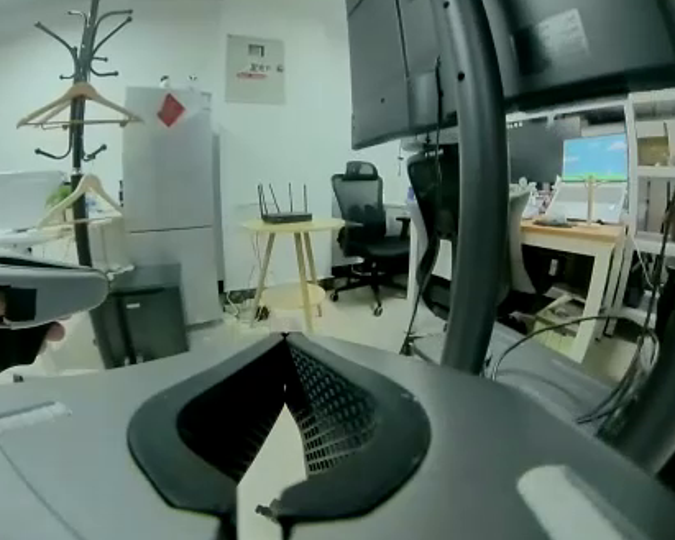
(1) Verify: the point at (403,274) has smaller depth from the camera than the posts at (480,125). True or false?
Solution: false
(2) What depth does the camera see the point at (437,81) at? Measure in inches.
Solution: 13.7 in
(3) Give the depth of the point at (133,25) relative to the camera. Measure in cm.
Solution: 92.4 cm
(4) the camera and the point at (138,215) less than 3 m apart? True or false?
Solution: true
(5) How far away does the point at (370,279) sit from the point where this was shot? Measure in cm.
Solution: 217.1 cm
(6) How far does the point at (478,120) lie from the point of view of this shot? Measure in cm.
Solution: 20.4 cm
